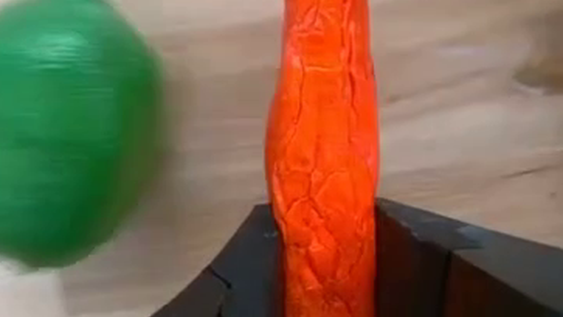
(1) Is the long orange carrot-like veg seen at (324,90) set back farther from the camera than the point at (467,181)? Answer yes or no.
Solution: No.
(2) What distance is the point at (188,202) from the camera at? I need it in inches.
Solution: 6 inches.
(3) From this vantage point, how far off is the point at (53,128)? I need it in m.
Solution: 0.10 metres.
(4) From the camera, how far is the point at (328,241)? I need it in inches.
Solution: 4 inches.
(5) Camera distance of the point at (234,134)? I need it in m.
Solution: 0.16 metres.
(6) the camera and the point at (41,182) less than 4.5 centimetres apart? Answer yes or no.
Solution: No.
